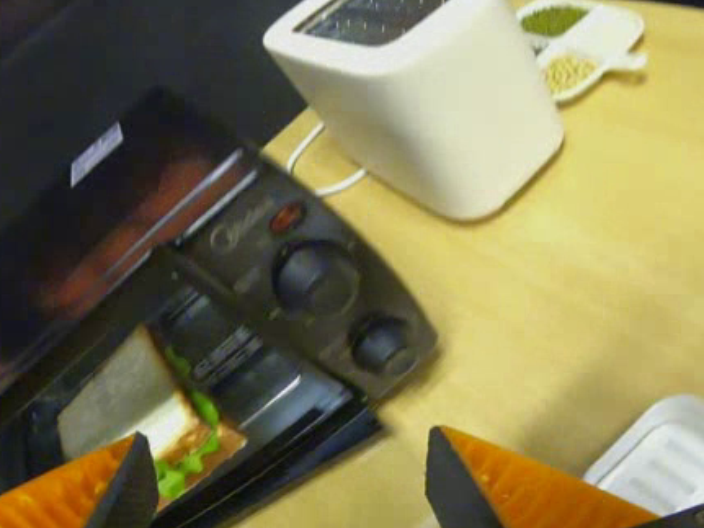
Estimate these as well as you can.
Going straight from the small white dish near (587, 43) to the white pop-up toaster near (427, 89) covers 249mm.
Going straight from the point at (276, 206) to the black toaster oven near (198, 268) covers 40mm.
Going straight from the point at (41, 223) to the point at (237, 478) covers 213mm.
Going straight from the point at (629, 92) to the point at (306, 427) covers 379mm.
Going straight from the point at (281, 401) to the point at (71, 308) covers 145mm.
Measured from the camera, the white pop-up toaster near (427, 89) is 284mm away.
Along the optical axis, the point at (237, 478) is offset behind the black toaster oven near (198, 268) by 87mm.
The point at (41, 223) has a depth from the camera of 288mm.
